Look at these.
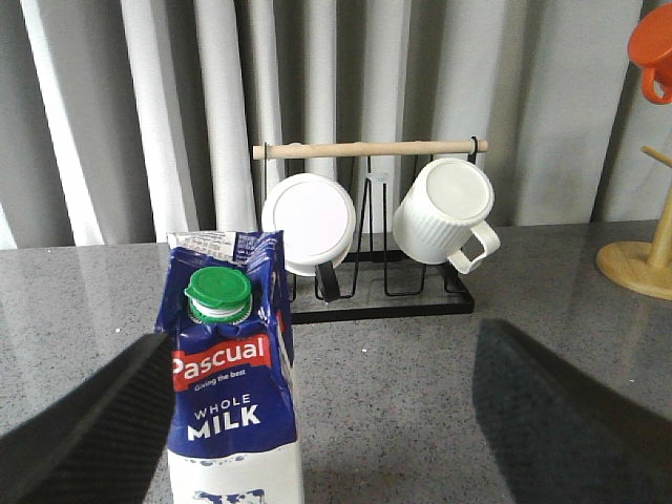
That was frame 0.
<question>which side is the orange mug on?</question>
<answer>Right.</answer>
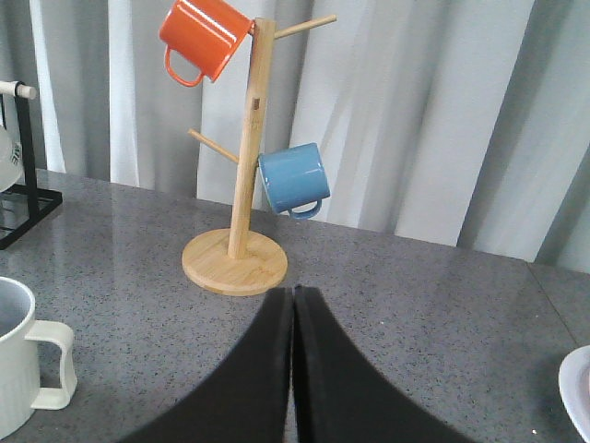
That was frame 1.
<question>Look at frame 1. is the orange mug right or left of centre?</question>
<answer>Left.</answer>
